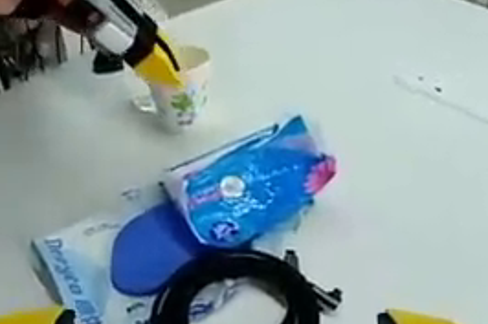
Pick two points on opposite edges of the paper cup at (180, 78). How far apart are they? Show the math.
Physical span: about 9.8 cm
Opposite edges: (174, 131), (184, 45)
Span in pixels = sqrt((184 - 174)^2 + (131 - 45)^2) = 87 px
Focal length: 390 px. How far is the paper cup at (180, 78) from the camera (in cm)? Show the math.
Distance = focal length * physical span / span in pixels = 390 * 9.8 / 87 = 43.9 cm
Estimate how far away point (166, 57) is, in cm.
35.9
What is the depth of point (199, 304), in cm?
25.9
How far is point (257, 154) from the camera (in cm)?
33.6
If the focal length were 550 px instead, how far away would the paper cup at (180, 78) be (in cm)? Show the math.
Distance = focal length * physical span / span in pixels = 550 * 9.8 / 87 = 62.0 cm
